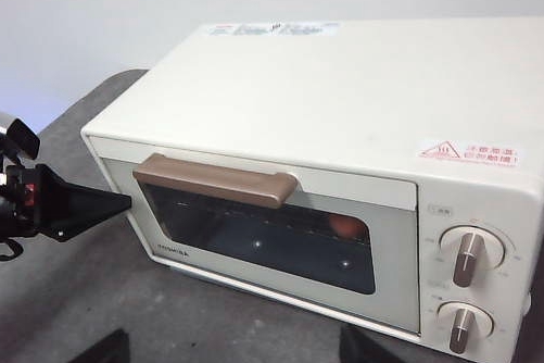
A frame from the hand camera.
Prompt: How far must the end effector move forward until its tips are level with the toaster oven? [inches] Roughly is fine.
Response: Approximately 8 inches.

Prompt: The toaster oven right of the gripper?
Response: Yes.

